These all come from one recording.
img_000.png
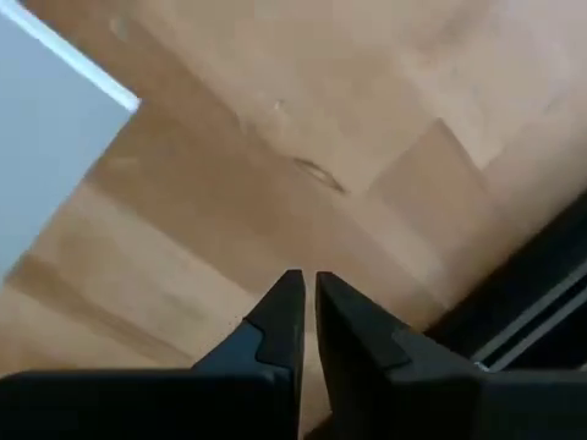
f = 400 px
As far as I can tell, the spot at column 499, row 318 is 158 millimetres from the camera.
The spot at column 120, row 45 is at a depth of 100 millimetres.
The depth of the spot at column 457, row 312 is 169 millimetres.
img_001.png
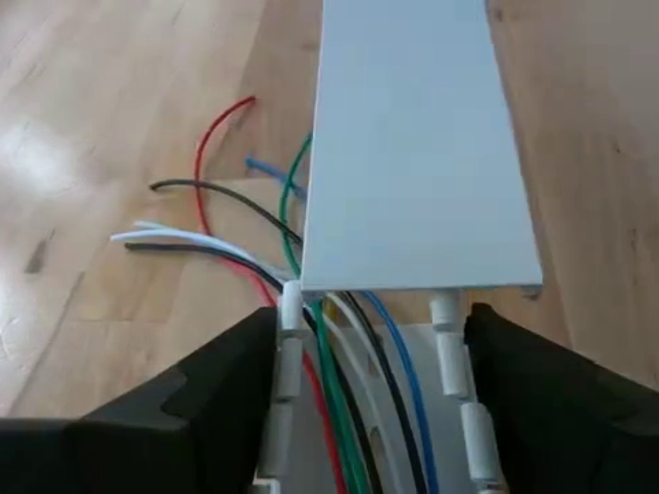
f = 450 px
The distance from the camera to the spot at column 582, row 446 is 63 millimetres.
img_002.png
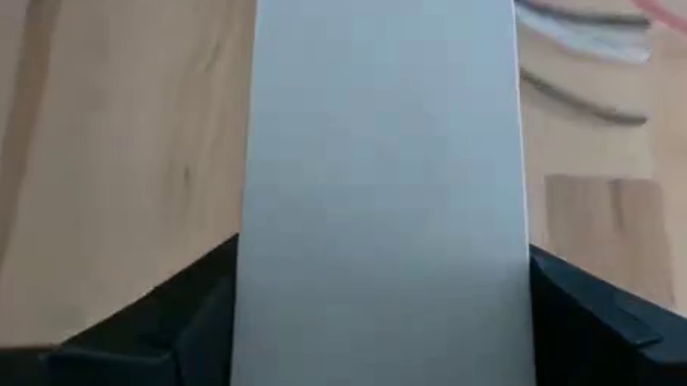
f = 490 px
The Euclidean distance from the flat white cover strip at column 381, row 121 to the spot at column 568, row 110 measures 119 millimetres.
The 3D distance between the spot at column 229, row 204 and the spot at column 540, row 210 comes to 103 millimetres.
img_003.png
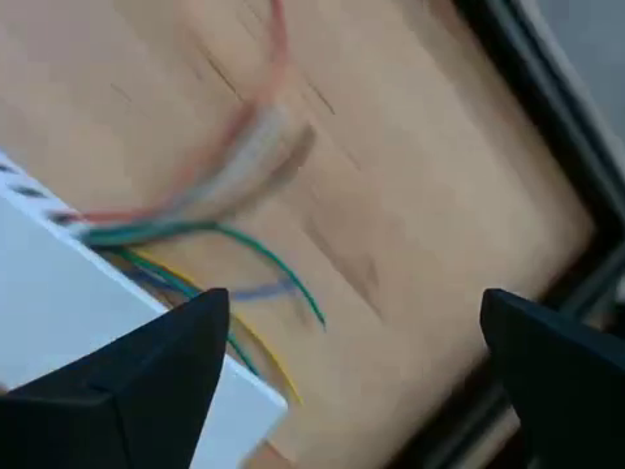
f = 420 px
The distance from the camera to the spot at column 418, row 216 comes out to 231 millimetres.
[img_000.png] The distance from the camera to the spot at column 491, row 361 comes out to 161 millimetres.
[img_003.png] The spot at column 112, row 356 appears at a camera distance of 68 millimetres.
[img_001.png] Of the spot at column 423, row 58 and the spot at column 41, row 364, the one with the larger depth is the spot at column 41, row 364.
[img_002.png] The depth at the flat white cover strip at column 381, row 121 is 86 millimetres.
